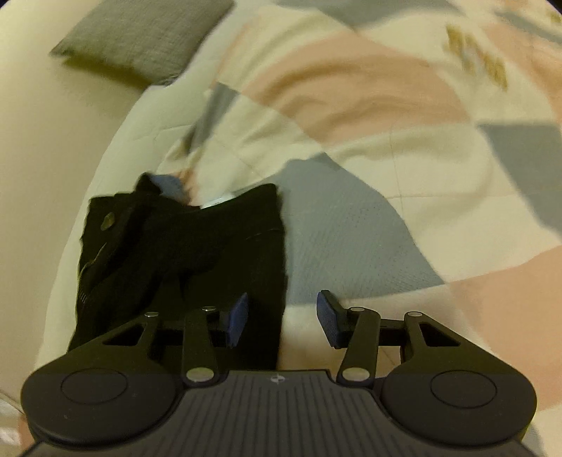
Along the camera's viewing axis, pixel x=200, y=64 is 19.8 in out.
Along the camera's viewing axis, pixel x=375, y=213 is 6.3 in out.
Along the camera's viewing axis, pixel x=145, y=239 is 8.4 in out.
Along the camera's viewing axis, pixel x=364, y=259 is 6.0 in out.
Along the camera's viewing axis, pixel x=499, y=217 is 5.5 in out.
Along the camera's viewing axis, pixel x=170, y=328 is 3.3 in out.
